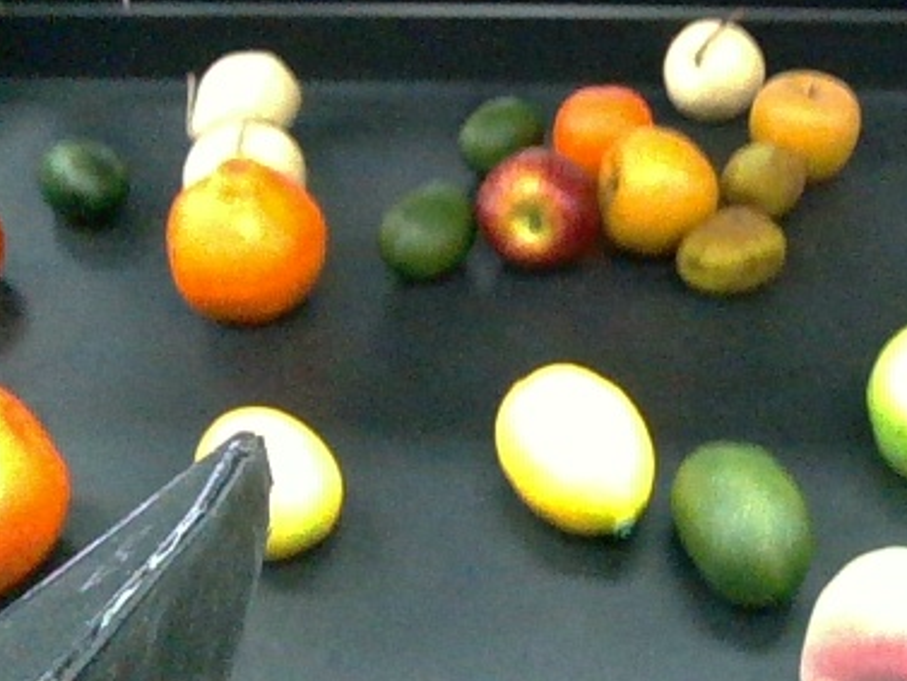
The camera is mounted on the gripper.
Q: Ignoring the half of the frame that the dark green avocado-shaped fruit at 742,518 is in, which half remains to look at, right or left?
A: left
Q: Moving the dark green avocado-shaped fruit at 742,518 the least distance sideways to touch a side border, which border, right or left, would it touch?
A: right
